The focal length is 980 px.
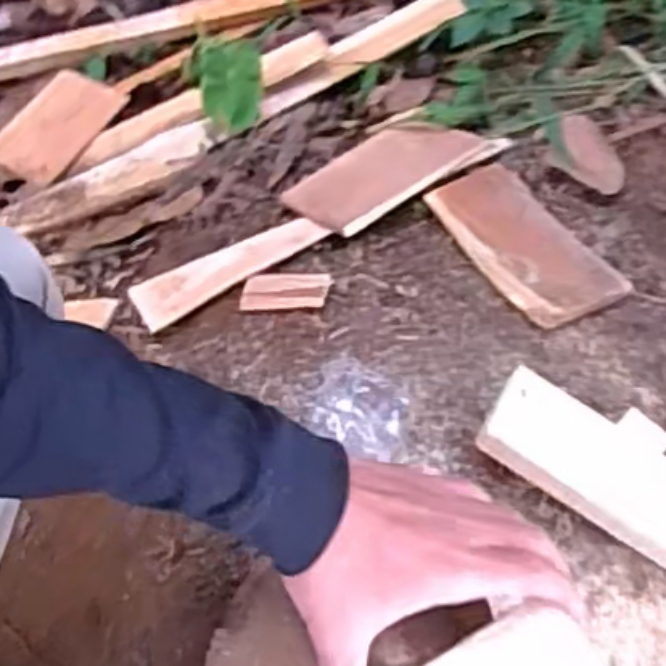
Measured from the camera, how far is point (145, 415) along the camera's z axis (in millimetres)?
421

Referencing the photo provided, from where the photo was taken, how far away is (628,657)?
69.0 cm

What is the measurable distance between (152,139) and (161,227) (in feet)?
0.486

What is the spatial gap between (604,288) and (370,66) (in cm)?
44.1

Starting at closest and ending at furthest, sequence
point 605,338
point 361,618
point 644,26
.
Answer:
point 361,618 → point 605,338 → point 644,26

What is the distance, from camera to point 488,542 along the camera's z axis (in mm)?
504

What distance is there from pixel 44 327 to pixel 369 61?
2.626 feet

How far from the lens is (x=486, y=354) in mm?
806

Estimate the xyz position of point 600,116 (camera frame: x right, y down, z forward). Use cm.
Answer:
(24.9, -20.6, 94.8)

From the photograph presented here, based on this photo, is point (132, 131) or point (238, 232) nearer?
point (238, 232)

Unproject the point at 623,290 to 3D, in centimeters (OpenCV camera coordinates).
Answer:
(23.0, -3.6, 81.9)

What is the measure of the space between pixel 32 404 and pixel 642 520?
0.452 m

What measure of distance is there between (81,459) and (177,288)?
436mm

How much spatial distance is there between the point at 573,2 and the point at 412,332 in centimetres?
46.0

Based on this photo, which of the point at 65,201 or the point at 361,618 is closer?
the point at 361,618

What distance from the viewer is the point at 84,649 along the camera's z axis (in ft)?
2.247

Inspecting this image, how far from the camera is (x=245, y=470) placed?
451 mm

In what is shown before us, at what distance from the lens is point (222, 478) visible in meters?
0.449

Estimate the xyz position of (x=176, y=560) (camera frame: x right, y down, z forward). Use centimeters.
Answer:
(-11.4, 16.2, 69.7)

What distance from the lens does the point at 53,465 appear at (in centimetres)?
42.2

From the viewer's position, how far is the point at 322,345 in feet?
2.662

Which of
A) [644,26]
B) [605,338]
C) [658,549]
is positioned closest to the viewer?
[658,549]
